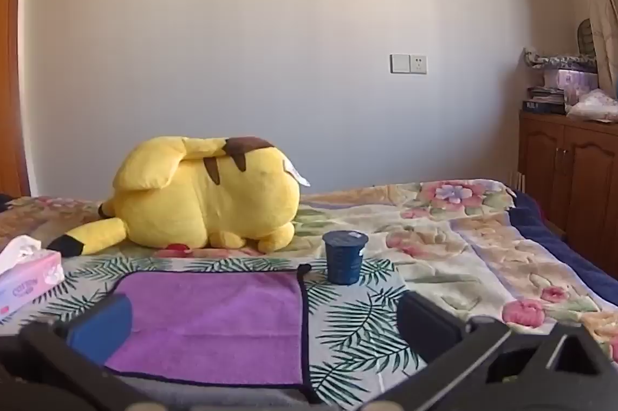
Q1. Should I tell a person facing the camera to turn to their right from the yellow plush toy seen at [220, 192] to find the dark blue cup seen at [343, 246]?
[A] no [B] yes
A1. [A]

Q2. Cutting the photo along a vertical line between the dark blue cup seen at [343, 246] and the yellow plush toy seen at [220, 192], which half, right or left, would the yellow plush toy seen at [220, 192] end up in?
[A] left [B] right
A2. [A]

